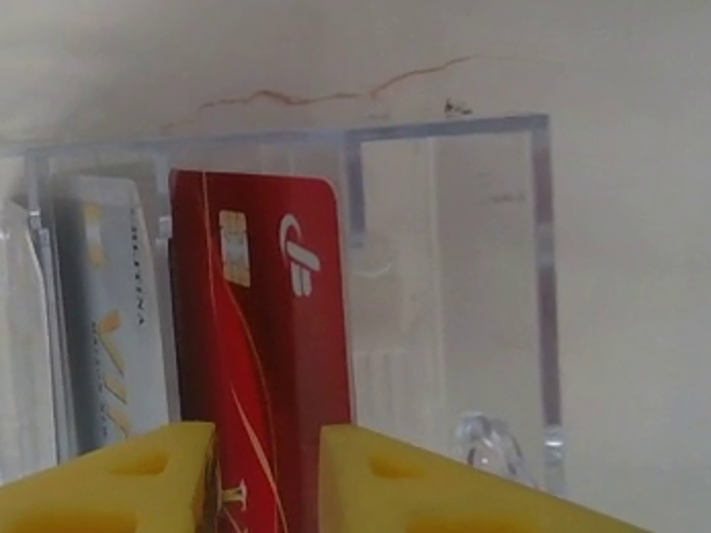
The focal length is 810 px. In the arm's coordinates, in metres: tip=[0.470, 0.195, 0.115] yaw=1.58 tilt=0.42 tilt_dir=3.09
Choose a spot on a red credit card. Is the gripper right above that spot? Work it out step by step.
Red credit card: pixel (255, 238)
Spot straight below the gripper: (268, 436)
Gap right in the picture ≈ -0.002 m
Gap up in the picture ≈ 0.024 m
Picture right, in the arm's axes = (cos(yaw), sin(yaw)) = (cos(1.58), sin(1.58)) = (-0.009, 1.000)
Picture up, in the arm's axes = (-sin(yaw), cos(yaw)) = (-1.000, -0.009)
Move = gap right × picture right + gap up × picture up = -0.002 × (-0.009, 1.000) + 0.024 × (-1.000, -0.009) = (-0.024, -0.002) m
New position = tip + move = (0.470, 0.195) + (-0.024, -0.002) = (0.446, 0.193) m
Distance to move = √((-0.024)² + (-0.002)²) = 0.024 m
Lined up (within 0.02 m)? 0.024 ≥ 0.02, so no
